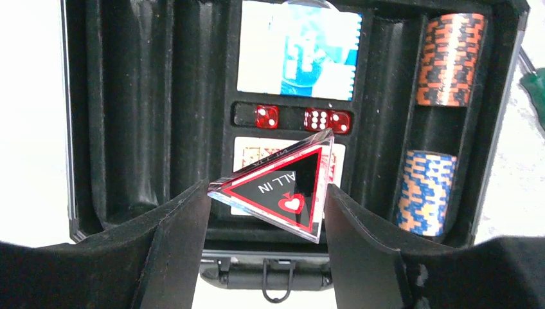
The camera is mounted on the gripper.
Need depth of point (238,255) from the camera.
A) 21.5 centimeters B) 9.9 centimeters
A
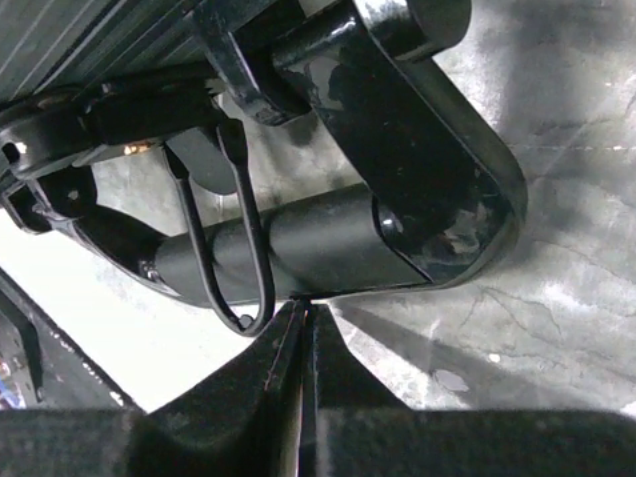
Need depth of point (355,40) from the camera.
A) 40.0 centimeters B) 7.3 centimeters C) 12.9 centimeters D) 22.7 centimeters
B
